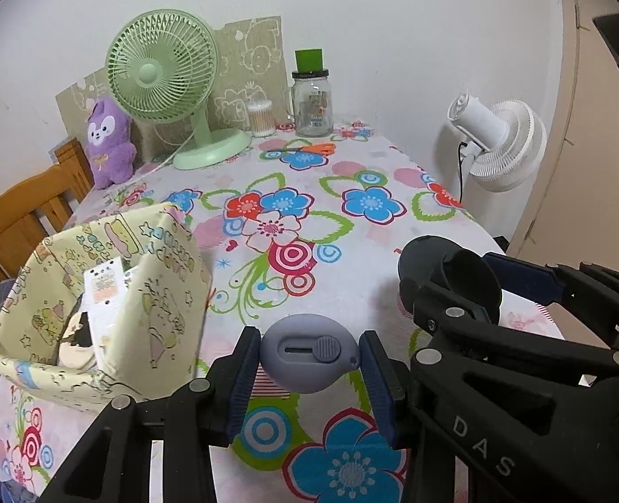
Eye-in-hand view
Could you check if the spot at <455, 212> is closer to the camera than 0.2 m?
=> No
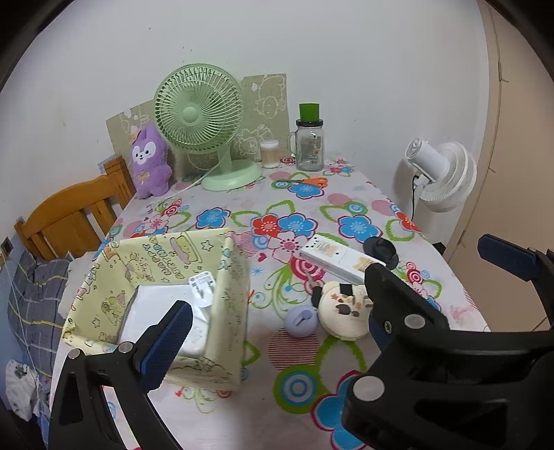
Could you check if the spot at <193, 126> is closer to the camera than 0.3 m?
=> No
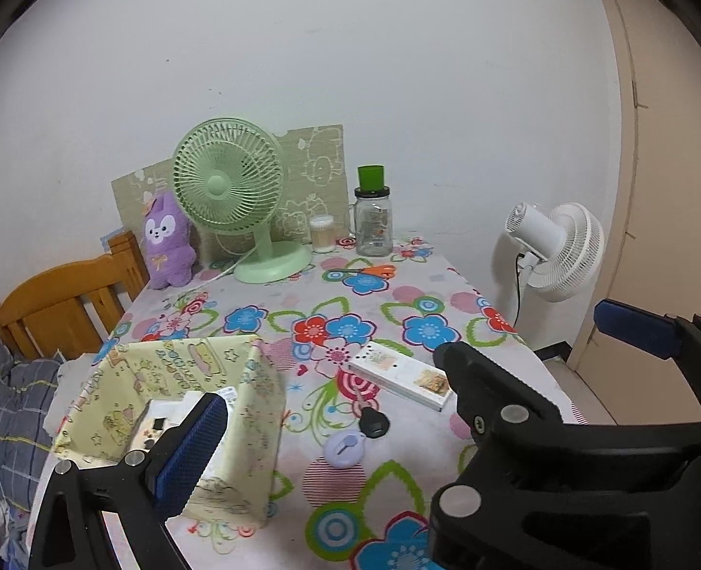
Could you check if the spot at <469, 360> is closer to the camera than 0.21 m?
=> Yes
